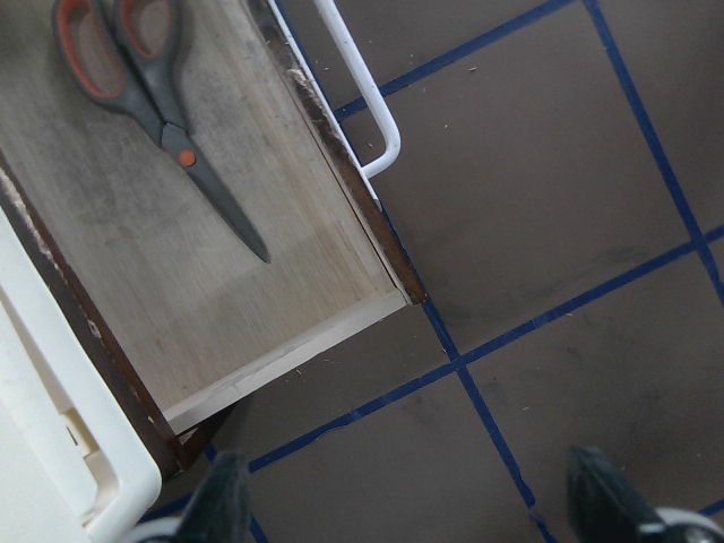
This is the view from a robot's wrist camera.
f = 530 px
Relative to my fingertips, how far to the side is the handle at pixel x=102, y=74?
[A] 0.18 m to the right
[B] 0.18 m to the left
Answer: B
Forward distance along the tool axis, fingertips to the handle at pixel x=102, y=74?
[A] 0.18 m
[B] 0.36 m
[C] 0.09 m
[D] 0.05 m
Answer: A
What is the vertical displacement of the handle at pixel x=102, y=74 from the gripper axis in the gripper frame?
[A] 0.16 m up
[B] 0.16 m down
Answer: A
